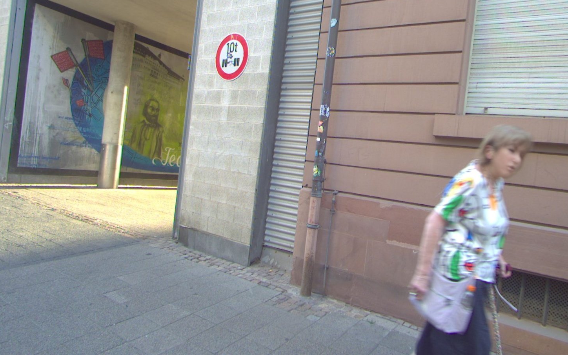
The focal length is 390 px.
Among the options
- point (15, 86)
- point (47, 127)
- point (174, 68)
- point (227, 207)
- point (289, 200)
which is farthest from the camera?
point (174, 68)

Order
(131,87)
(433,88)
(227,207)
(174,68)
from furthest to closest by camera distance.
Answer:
(174,68) > (131,87) > (227,207) > (433,88)

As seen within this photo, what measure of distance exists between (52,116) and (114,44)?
2.29m

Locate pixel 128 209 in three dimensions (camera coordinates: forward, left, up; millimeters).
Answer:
(8099, 3077, -606)

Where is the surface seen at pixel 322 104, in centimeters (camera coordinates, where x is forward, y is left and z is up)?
(411, -41, 76)

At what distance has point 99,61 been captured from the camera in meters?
10.7

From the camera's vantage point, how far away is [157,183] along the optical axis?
41.2 ft

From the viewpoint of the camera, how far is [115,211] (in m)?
7.57

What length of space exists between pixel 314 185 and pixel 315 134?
1.93 feet

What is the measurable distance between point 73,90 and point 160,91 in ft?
8.25

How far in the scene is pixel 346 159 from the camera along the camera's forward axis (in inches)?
154

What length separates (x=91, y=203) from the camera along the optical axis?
8.24 meters

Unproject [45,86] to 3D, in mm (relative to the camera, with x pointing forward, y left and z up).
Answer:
(9805, 5664, 2100)

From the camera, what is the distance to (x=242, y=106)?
4.84 metres

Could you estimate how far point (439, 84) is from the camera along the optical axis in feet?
11.1

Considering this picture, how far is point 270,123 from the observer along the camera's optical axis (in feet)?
15.5

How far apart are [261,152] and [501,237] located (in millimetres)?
3062

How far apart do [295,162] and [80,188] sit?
7680mm

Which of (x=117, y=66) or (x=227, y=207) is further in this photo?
(x=117, y=66)

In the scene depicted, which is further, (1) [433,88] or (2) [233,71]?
(2) [233,71]

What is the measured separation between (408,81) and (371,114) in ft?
1.53

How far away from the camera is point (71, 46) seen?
10150 mm
